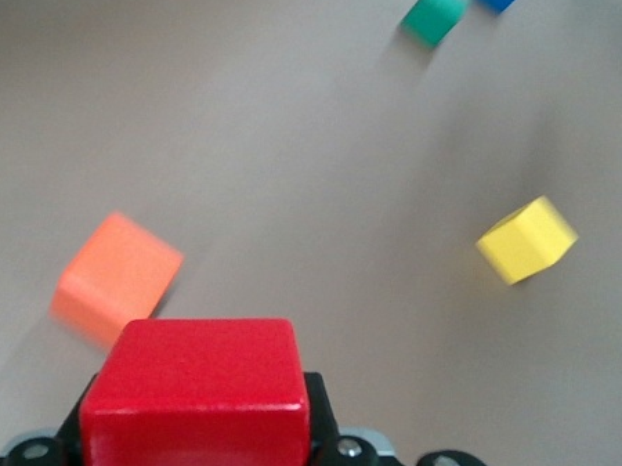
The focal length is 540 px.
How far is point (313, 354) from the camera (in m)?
0.366
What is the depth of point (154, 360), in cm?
13.3
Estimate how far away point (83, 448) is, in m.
0.113
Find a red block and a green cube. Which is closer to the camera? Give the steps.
Red block: at (194, 414), depth: about 11.2 cm
Green cube: at (438, 8), depth: about 60.1 cm
Depths: 11.2 < 60.1
Closer: red block
